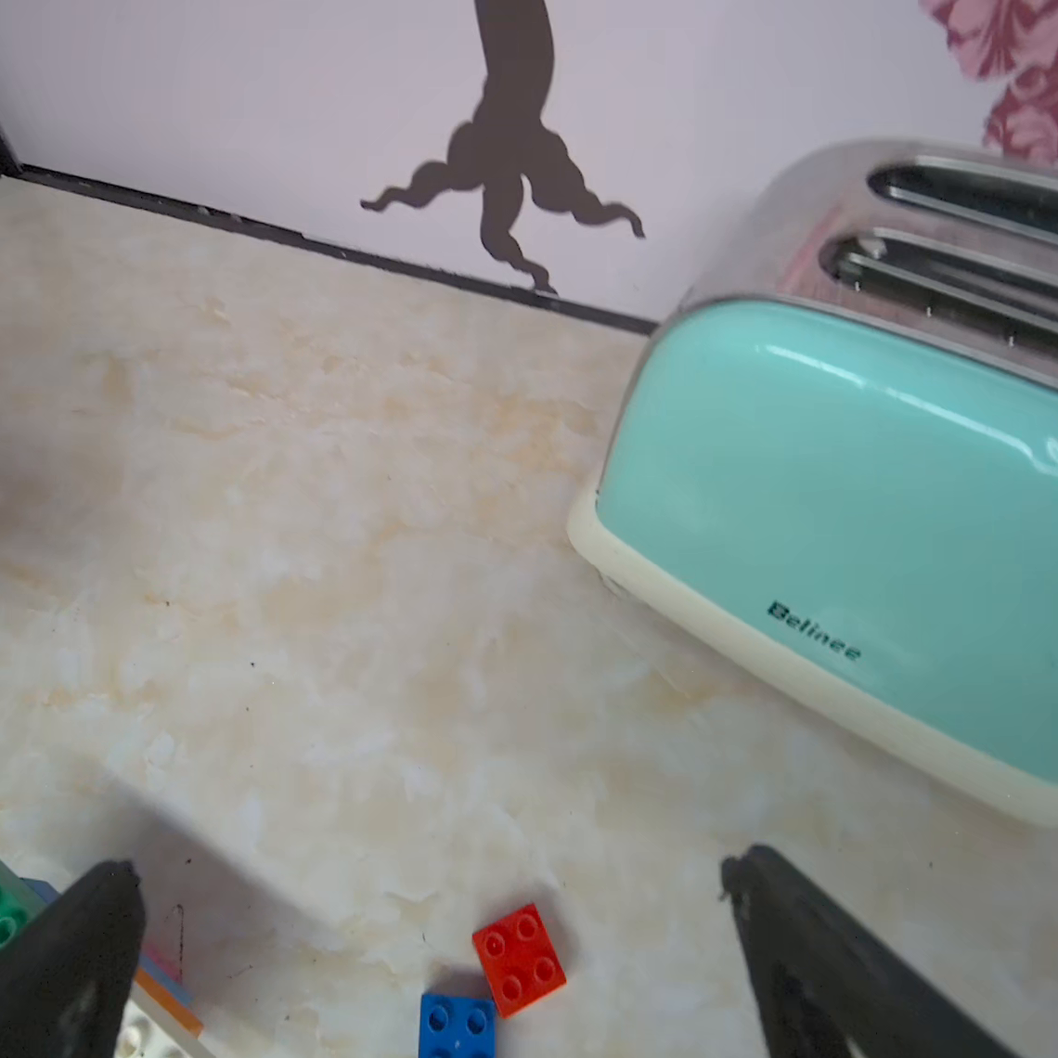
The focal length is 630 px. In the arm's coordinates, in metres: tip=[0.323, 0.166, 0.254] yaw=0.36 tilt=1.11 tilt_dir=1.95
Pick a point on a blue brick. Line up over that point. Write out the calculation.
Blue brick: at (454, 1018)
Spot straight below the gripper: (461, 997)
Error right in the image ≈ -0.004 m
Error up in the image ≈ -0.007 m
Image right, in the arm's axes = (cos(yaw), sin(yaw)) = (cos(0.36), sin(0.36)) = (0.936, 0.352)
Image up, in the arm's axes = (-sin(yaw), cos(yaw)) = (-0.352, 0.936)
Move = error right × image right + error up × image up = -0.004 × (0.936, 0.352) + (-0.007) × (-0.352, 0.936) = (-0.001, -0.008) m
Goal = tip + move = (0.323, 0.166) + (-0.001, -0.008) = (0.322, 0.158) m
Length of the move = √((-0.001)² + (-0.008)²) = 0.008 m
Lined up before the move (within 0.02 m)? 0.008 < 0.02, so yes
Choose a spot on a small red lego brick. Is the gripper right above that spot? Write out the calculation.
Small red lego brick: at (516, 953)
Spot straight below the gripper: (461, 997)
Error right in the image ≈ 0.025 m
Error up in the image ≈ 0.015 m
Image right, in the arm's axes = (cos(yaw), sin(yaw)) = (cos(0.36), sin(0.36)) = (0.936, 0.352)
Image up, in the arm's axes = (-sin(yaw), cos(yaw)) = (-0.352, 0.936)
Move = error right × image right + error up × image up = 0.025 × (0.936, 0.352) + 0.015 × (-0.352, 0.936) = (0.018, 0.023) m
Goal = tip + move = (0.323, 0.166) + (0.018, 0.023) = (0.341, 0.189) m
Length of the move = √(0.018² + 0.023²) = 0.029 m
Lined up (within 0.02 m)? 0.029 ≥ 0.02, so no
